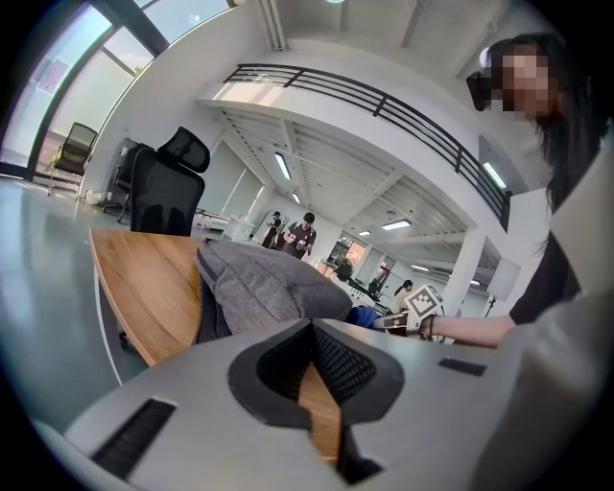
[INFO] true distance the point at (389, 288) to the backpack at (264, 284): 5.22 metres
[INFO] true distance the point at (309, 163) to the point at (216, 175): 2.66 metres
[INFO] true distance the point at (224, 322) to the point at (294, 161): 3.67 metres
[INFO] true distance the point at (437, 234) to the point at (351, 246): 2.60 metres
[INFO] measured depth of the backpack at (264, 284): 0.21 metres
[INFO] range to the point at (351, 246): 4.77 metres
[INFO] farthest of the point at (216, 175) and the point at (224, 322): The point at (216, 175)
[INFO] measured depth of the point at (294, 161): 3.17 metres
